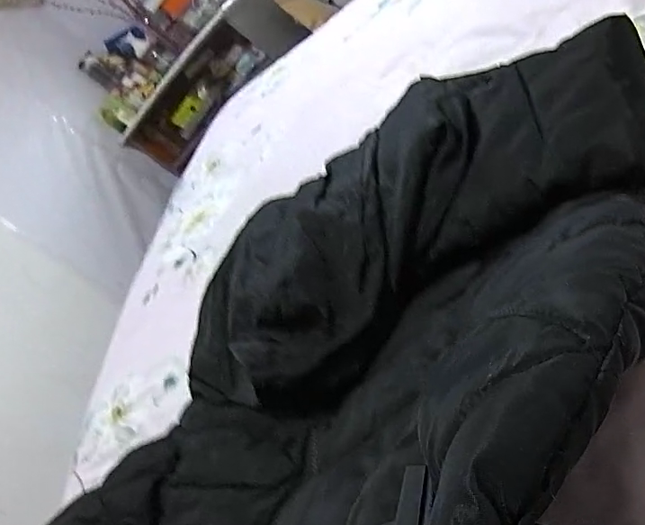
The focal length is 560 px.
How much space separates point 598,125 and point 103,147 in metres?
2.094

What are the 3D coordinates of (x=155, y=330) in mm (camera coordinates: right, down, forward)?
(-271, 100, 857)

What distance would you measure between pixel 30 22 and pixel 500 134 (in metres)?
2.471

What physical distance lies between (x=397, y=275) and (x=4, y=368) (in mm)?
1456

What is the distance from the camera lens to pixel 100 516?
1.242 feet

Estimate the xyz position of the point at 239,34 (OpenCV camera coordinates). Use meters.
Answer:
(-0.341, -0.846, 1.939)

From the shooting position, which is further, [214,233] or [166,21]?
[166,21]

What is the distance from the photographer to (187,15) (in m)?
2.066

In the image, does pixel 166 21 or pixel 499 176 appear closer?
pixel 499 176

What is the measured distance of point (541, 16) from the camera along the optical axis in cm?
53.0

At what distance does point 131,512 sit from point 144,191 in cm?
188.7

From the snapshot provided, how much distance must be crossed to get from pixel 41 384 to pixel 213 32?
1.345 meters

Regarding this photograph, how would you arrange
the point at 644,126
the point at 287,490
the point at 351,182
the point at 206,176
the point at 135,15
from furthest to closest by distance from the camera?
the point at 135,15 > the point at 206,176 > the point at 351,182 > the point at 287,490 > the point at 644,126

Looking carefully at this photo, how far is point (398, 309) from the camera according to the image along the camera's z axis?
362 mm

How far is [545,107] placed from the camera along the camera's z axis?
0.327 meters

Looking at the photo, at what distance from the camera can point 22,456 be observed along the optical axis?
1309 mm

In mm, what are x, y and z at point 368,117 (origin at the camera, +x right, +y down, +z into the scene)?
(55, -193, 719)

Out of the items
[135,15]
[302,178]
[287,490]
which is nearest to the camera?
[287,490]

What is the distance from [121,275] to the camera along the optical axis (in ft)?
6.109

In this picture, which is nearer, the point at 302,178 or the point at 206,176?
the point at 302,178

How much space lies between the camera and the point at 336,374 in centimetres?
36.3

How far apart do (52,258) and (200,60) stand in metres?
0.956

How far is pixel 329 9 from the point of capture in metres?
2.110
